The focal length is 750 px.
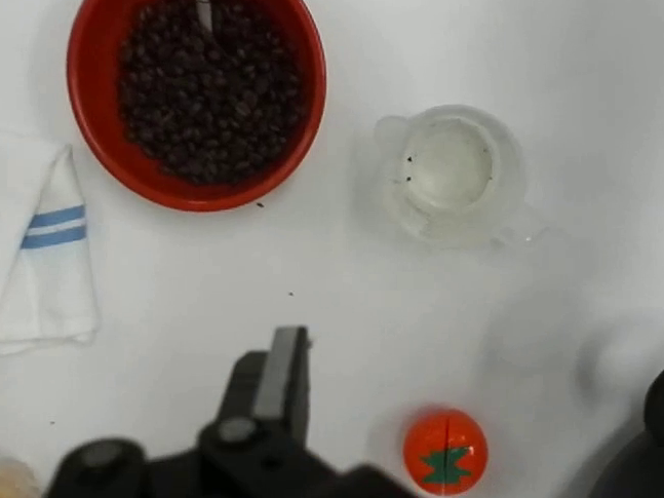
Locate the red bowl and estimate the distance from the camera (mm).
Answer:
(92, 85), 491 mm

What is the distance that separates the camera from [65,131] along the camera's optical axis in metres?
0.548

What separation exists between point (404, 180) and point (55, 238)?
254 mm

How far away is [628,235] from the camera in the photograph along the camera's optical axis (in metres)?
0.509

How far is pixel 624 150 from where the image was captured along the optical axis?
498mm

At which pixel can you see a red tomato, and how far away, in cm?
(445, 452), 52.3 cm

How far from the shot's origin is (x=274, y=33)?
0.488 m

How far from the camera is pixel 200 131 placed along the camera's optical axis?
1.664 feet

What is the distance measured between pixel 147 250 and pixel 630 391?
367mm

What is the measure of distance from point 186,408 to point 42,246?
0.523ft

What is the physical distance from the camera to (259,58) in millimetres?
498

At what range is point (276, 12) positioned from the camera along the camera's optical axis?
0.474 m

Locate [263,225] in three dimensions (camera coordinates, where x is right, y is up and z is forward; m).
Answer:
(-0.049, 0.017, 0.544)

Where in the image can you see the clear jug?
[453,174]

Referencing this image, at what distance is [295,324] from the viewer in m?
0.557

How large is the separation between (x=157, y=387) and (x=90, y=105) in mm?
220

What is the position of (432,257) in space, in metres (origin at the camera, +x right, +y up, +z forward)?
(0.072, -0.006, 0.532)
